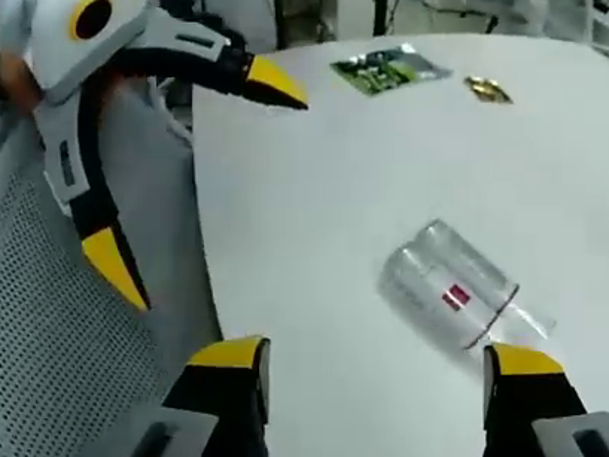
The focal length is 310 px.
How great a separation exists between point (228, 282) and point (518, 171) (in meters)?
0.305

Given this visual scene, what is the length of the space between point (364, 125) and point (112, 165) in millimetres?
259

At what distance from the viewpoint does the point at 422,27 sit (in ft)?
7.408

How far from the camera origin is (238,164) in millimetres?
312

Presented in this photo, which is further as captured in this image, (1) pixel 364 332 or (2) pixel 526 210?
(2) pixel 526 210

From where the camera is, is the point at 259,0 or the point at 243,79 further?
the point at 259,0

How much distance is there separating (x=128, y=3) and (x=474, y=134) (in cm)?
35.6

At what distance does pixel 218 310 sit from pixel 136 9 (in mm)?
203

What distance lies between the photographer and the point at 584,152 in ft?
0.948

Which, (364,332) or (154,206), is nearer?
(364,332)

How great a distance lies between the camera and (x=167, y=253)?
0.241 m

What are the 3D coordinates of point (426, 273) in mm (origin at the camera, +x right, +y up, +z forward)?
(78, -30, 193)

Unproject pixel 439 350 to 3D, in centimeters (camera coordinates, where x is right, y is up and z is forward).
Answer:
(8.8, -8.6, 19.0)

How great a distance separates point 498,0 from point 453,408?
281.8cm

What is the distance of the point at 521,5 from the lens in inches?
61.69

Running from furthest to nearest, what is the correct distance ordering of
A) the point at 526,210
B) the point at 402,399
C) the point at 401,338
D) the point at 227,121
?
the point at 227,121 → the point at 526,210 → the point at 401,338 → the point at 402,399

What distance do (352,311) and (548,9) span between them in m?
2.151

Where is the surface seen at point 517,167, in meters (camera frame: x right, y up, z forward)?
(0.228, 0.064, 0.281)

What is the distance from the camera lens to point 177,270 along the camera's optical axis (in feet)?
0.794

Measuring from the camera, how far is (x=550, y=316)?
0.612ft

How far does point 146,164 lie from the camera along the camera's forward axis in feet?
0.844

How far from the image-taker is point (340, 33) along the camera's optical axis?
5.499 feet

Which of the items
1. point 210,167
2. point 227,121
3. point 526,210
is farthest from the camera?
point 227,121
